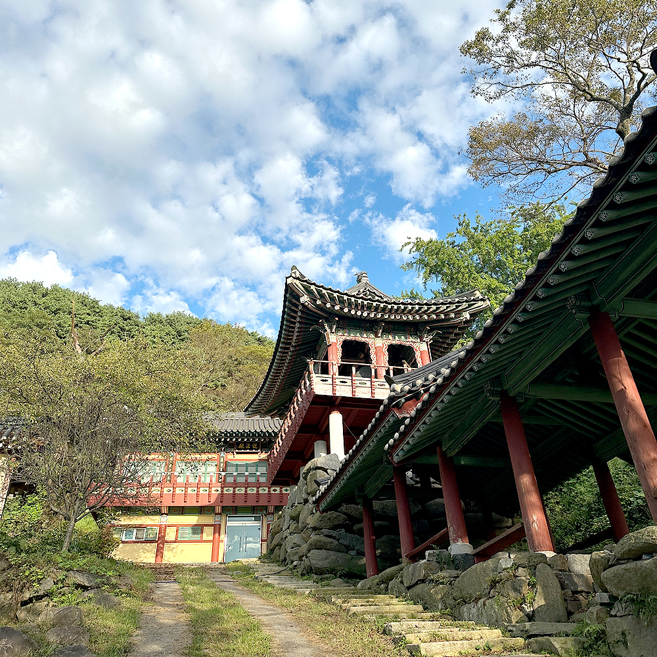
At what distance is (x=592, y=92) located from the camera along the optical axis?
59.1 ft

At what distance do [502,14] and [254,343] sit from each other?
38887mm

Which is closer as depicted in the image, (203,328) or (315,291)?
(315,291)

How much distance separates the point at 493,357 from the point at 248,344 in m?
45.7

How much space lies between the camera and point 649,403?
299 inches

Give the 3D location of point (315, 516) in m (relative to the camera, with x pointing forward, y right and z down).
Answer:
(15.02, -0.39, 5.42)

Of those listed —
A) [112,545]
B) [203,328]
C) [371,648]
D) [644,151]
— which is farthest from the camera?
[203,328]

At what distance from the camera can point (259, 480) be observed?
26.4m

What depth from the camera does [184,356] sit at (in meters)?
25.5

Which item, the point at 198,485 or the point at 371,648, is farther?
the point at 198,485

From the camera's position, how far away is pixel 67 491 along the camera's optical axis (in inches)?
488

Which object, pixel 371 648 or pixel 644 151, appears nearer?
pixel 644 151

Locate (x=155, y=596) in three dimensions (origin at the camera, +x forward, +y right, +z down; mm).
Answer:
(11289, -3761, 5816)

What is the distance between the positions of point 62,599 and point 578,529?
11069 millimetres

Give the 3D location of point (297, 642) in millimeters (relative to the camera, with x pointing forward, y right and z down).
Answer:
(7070, -425, 4269)

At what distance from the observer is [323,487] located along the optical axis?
1369cm

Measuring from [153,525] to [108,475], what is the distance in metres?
14.9

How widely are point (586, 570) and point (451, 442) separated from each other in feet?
11.2

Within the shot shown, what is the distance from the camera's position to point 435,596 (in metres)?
8.11

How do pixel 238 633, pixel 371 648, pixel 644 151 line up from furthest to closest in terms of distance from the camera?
pixel 238 633 > pixel 371 648 > pixel 644 151

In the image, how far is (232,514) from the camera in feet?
89.3

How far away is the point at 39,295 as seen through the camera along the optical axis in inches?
2004

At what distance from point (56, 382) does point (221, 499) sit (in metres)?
13.6
